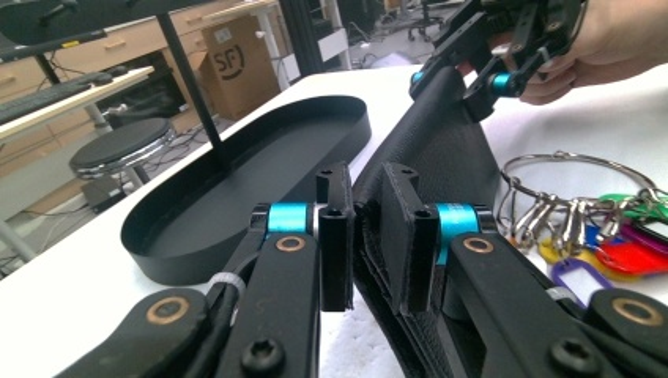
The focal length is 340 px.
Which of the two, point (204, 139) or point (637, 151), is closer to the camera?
point (637, 151)

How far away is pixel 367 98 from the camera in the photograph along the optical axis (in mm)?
496

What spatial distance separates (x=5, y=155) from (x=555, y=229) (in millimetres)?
2135

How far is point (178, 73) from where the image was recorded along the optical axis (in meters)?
2.55

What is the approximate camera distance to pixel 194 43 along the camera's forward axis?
2553 mm

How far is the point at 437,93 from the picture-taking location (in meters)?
0.20

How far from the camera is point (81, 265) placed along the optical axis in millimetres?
314

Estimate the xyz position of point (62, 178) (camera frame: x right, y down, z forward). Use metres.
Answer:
(-1.237, -0.045, 1.542)

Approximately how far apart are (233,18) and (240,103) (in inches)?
22.63

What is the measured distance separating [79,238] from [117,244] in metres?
0.07

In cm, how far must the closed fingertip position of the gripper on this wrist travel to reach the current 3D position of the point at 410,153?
5.5

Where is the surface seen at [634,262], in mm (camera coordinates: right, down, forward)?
(153, 37, 173)

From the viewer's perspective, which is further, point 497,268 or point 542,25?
point 542,25

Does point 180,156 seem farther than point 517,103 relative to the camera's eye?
Yes

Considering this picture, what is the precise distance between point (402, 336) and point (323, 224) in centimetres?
5.4

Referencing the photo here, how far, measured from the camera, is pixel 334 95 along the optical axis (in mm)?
439

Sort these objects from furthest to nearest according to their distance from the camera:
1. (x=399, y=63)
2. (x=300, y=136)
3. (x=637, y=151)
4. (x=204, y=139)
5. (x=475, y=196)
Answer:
(x=204, y=139), (x=399, y=63), (x=300, y=136), (x=637, y=151), (x=475, y=196)

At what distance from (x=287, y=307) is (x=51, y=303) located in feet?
1.07

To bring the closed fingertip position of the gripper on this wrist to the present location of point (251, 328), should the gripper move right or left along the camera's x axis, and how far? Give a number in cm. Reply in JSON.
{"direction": "left", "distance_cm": 2.2}

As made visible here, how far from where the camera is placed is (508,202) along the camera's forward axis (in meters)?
0.24

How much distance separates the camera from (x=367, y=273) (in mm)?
101

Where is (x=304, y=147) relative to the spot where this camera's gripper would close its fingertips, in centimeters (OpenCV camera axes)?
(-4.4, -5.7, 29.3)

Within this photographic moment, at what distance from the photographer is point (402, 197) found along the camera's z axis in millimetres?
87

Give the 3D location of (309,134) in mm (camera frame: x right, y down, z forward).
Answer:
(-31, -69, 436)

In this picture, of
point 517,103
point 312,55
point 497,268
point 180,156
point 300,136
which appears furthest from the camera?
point 180,156

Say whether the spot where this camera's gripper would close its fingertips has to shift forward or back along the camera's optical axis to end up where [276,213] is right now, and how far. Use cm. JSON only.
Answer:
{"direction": "back", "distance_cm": 2.6}

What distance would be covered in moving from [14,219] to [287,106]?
2395 millimetres
